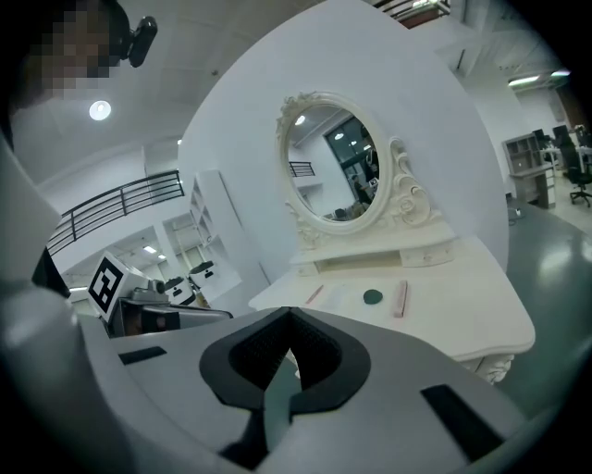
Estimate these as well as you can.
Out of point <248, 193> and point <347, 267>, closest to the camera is point <347, 267>.
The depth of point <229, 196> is 51.9 inches.
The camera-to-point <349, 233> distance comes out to 24.1 inches.
